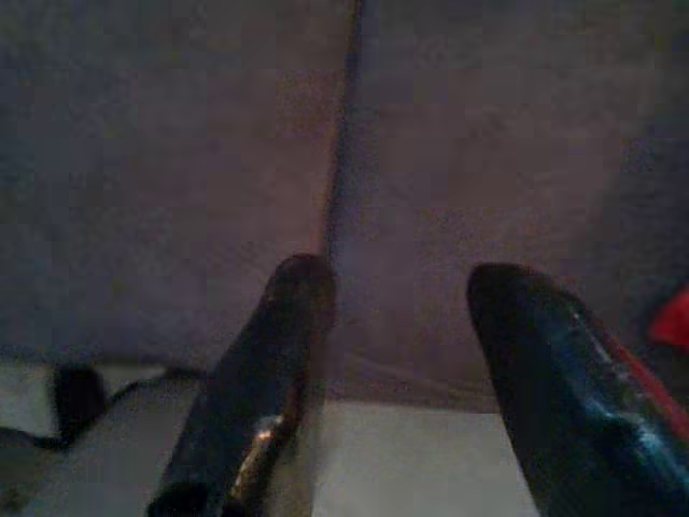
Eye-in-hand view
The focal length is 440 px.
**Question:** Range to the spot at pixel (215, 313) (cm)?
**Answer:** 25.1 cm

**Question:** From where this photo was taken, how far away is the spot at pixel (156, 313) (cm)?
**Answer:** 24.8 cm

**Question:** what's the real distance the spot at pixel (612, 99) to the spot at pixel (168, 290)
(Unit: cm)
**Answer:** 26.0 cm

